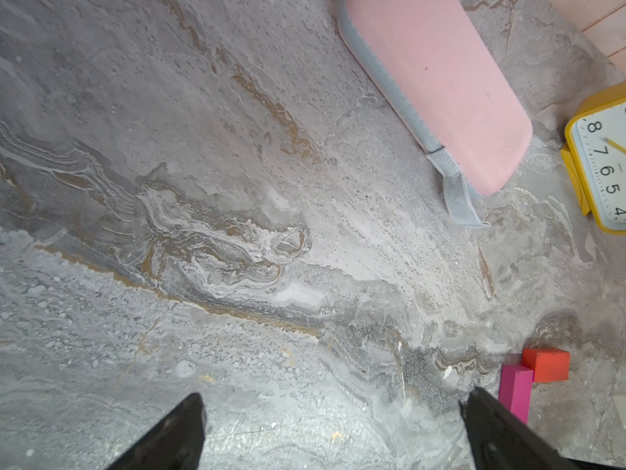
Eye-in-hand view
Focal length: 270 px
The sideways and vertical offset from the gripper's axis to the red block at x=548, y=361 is 9 in right and 5 in down.
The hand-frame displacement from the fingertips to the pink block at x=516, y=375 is 7 in right, 5 in down and 5 in forward.
